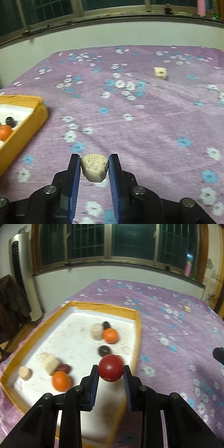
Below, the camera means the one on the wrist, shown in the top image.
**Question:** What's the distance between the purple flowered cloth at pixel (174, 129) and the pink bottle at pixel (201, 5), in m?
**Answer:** Approximately 1.178 metres.

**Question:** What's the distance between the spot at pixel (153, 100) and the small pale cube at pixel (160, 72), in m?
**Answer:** Approximately 0.094 metres.

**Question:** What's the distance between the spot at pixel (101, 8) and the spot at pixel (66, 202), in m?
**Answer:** Approximately 1.452 metres.

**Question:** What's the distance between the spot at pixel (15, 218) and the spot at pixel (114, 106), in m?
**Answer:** Approximately 0.272 metres.

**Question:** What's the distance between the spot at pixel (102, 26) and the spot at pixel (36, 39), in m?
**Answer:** Approximately 0.662 metres.

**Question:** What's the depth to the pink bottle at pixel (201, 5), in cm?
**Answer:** Approximately 88.0 centimetres.

